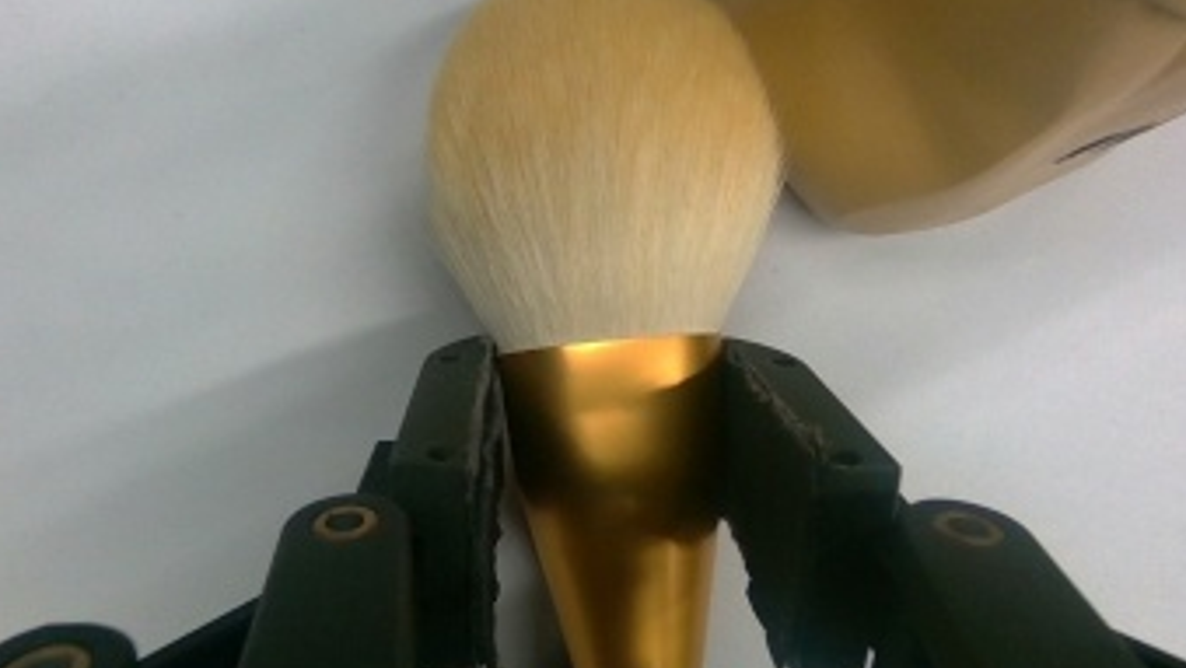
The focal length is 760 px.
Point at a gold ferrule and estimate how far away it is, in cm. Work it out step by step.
Pixel: (610, 400)
Edges: (530, 521), (715, 521)
Size in pixels = 715 - 530 = 185 px
Real size: about 2.2 cm
Distance = focal length * real size / size in pixels = 760 * 2.2 / 185 = 9.0 cm
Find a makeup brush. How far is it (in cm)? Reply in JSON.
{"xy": [599, 117], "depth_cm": 7.9}
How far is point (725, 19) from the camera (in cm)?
10.9
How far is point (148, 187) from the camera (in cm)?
12.2
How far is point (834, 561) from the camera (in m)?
0.069
